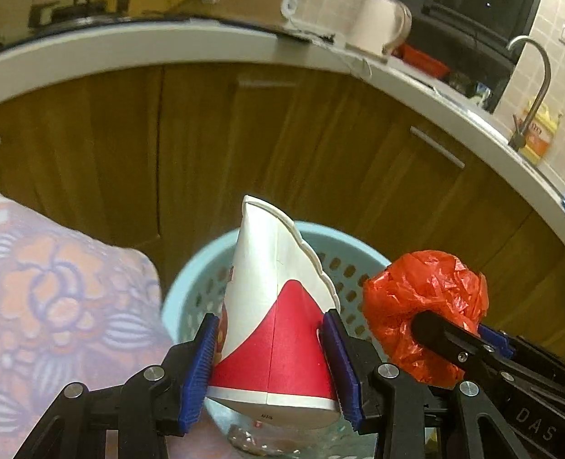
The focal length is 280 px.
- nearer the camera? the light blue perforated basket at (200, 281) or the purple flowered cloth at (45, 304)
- the purple flowered cloth
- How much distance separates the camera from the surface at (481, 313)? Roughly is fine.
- 13 centimetres
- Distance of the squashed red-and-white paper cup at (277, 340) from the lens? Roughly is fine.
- 8 centimetres
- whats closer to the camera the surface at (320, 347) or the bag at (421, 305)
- the surface at (320, 347)
